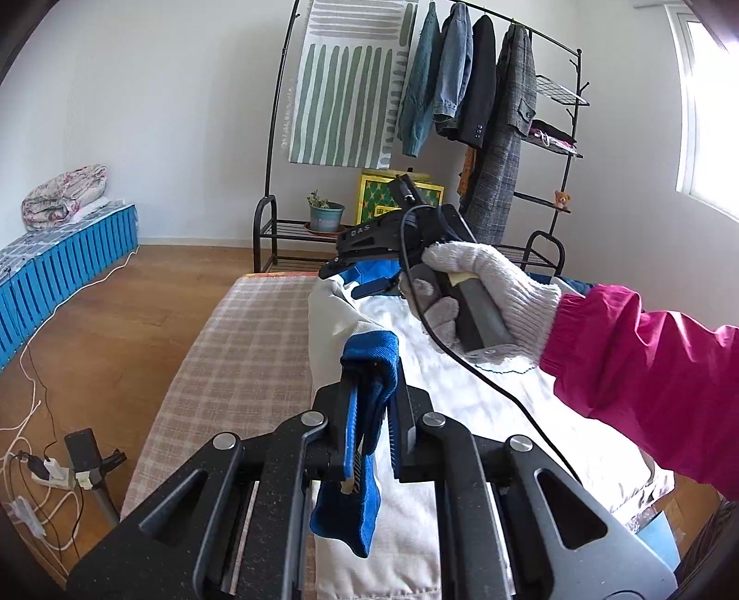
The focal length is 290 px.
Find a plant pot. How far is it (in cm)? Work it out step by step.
Location: (324, 219)
Opposite edges: (310, 216), (341, 217)
Size in the image = sqrt((341 - 310)**2 + (217 - 216)**2) = 31 px
Actual size ~ 13.0 cm
Distance from the camera = focal length * actual size / size in the image = 290 * 13.0 / 31 = 121.6 cm
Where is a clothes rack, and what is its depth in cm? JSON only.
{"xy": [537, 259], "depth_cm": 142.5}
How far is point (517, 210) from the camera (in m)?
1.460
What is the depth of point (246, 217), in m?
1.468
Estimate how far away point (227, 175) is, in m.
1.338
